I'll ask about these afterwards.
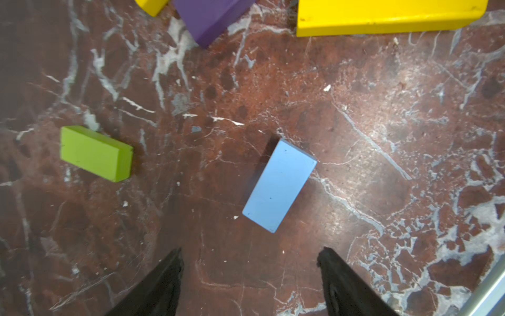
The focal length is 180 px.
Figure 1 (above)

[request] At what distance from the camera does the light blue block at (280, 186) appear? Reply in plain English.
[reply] Roughly 12.6 cm.
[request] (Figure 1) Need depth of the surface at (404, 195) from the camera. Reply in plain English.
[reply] Estimated at 12.4 cm.
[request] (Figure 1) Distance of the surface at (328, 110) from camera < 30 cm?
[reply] yes
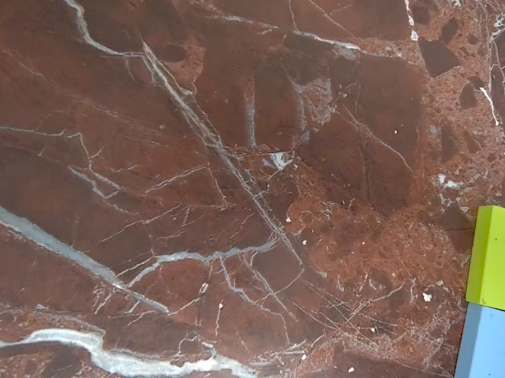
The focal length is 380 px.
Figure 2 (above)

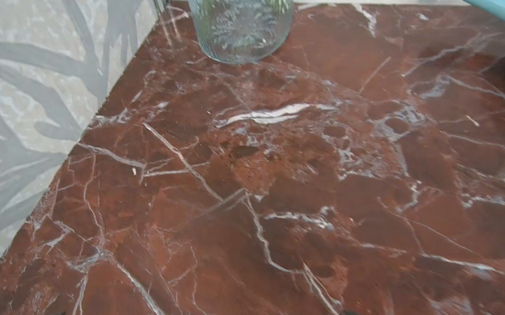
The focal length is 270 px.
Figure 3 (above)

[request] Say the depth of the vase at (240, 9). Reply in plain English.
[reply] That's 30.9 cm.
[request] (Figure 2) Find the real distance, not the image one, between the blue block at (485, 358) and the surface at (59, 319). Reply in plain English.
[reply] About 23.9 cm apart.
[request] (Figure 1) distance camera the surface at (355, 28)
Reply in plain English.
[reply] It's 10.3 cm away.
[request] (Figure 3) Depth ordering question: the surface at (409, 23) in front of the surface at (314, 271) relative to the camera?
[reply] no
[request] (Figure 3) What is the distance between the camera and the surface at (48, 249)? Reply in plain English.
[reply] 23.2 cm or so.
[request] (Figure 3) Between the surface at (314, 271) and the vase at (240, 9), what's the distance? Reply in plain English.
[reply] About 26.2 cm apart.
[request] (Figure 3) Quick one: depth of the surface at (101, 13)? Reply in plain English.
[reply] Somewhere near 36.6 cm.
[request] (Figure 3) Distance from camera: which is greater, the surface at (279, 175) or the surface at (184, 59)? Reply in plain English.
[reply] The surface at (184, 59) sits farther back.
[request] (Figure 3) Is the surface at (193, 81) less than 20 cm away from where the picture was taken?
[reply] no
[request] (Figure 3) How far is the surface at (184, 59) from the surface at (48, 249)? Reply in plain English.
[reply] ~27.0 cm
